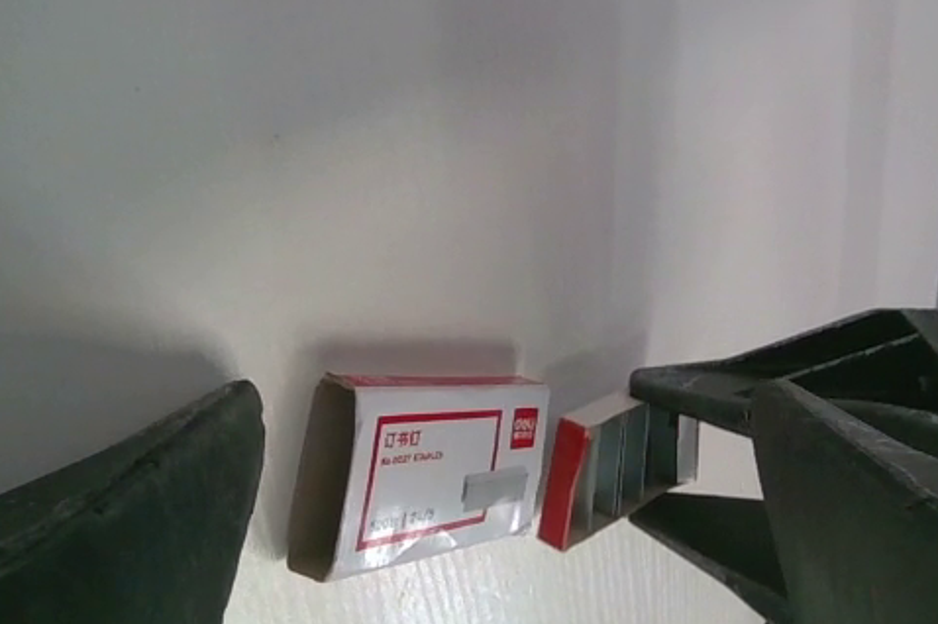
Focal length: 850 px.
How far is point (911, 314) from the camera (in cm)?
22.9
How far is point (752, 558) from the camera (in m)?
0.232
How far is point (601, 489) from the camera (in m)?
0.235
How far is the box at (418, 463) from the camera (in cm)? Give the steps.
Real span ≈ 3.9 cm
Edges: (417, 557), (419, 377)
Apparent span = √((419 − 417)² + (557 − 377)²) = 180 px
Depth = focal length × real span / apparent span = 850 × 3.9 / 180 = 18.4 cm
